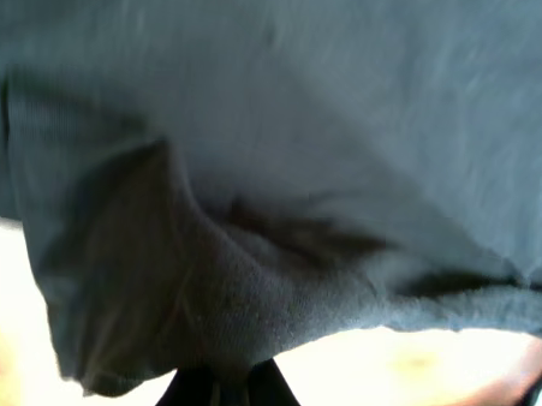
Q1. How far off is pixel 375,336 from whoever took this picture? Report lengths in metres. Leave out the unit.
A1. 0.296

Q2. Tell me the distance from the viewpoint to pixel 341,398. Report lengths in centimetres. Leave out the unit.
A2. 33.0

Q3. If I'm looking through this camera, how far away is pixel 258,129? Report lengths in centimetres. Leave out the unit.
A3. 16.5

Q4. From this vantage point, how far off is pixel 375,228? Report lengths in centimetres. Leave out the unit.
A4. 22.3

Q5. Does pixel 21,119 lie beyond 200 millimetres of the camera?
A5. No.

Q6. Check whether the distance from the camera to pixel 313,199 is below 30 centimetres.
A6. Yes.

